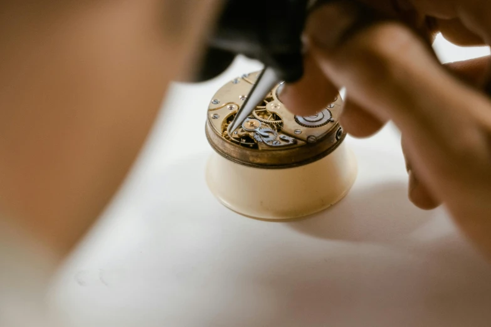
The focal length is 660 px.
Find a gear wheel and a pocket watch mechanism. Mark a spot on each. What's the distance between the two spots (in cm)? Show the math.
Gear wheel: at (315, 119), depth ≈ 21.0 cm
Pocket watch mechanism: at (270, 128), depth ≈ 20.8 cm
Offset in the image plane ≈ 1.5 cm
Depth offset = 21.0 - 20.8 = 0.2 cm
Straight-line distance = sqrt(offset in the image plane^2 + depth offset^2) = sqrt(1.5^2 + 0.2^2) = 1.5 cm
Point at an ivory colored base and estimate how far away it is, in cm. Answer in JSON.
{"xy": [283, 185], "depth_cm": 20.8}
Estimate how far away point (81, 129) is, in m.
0.119
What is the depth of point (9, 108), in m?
0.115
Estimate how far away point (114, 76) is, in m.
0.119
